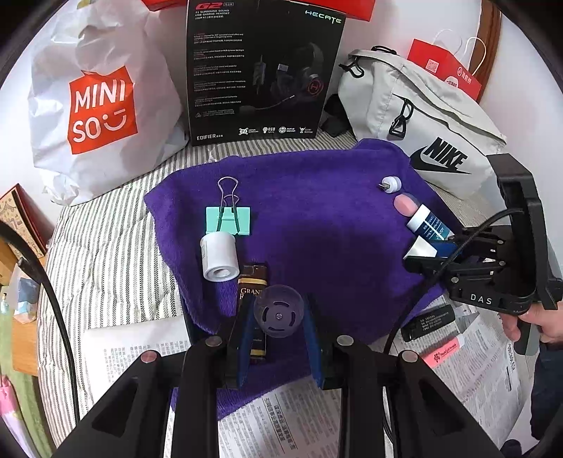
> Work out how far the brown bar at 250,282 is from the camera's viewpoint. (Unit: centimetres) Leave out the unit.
16.7
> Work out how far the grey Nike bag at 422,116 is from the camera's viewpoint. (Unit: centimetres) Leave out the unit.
24.2
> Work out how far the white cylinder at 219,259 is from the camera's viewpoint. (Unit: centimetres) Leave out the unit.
15.7
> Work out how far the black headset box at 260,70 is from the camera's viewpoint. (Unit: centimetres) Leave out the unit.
22.0
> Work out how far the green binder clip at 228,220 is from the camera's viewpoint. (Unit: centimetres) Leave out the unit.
19.5
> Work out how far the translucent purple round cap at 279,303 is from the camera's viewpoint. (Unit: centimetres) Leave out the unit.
11.5
